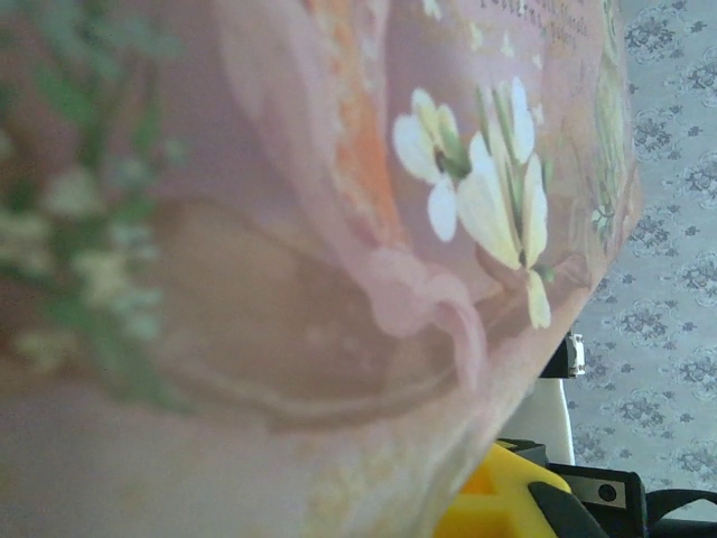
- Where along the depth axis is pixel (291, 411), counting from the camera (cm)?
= 4.8
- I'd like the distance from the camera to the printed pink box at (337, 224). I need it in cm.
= 5.3
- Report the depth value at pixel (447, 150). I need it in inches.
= 2.6
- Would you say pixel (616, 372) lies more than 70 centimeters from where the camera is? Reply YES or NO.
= NO
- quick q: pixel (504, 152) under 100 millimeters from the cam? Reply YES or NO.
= YES
